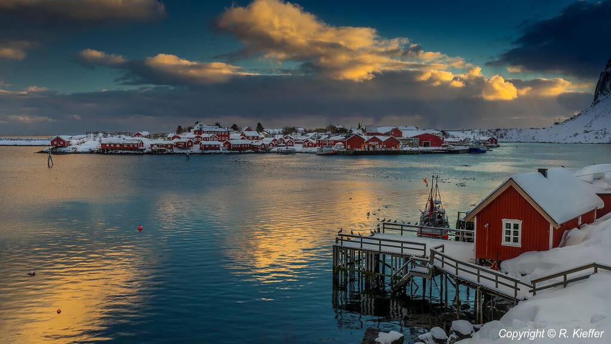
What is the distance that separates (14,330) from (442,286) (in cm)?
2321

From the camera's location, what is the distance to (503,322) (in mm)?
17250

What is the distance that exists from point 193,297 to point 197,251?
33.7 feet

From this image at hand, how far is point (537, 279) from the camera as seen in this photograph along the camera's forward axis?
19.6 metres

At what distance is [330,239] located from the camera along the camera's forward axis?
41750 mm

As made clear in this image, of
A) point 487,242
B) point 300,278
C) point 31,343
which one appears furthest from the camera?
point 300,278

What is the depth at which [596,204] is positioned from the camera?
92.8ft

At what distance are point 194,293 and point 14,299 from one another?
405 inches

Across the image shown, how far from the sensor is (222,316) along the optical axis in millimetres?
24875

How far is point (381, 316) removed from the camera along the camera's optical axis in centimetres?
2556

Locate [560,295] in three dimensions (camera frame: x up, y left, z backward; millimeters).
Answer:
(-4615, -9509, -17297)

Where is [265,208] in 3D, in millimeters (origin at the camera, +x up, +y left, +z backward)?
(-4651, 5112, -59781)

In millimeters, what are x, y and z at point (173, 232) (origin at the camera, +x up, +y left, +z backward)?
(-5776, 12547, -44250)

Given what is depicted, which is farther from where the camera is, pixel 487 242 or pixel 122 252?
pixel 122 252

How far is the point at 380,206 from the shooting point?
2363 inches

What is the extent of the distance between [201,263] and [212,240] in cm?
693

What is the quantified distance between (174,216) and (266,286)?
26910mm

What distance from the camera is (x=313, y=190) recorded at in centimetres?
7750

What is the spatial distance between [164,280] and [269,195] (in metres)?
42.1

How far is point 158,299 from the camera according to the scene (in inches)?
1062

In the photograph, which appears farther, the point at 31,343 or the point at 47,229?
the point at 47,229

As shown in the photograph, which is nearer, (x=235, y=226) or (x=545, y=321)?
(x=545, y=321)

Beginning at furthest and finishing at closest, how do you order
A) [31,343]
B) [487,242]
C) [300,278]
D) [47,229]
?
[47,229] → [300,278] → [487,242] → [31,343]
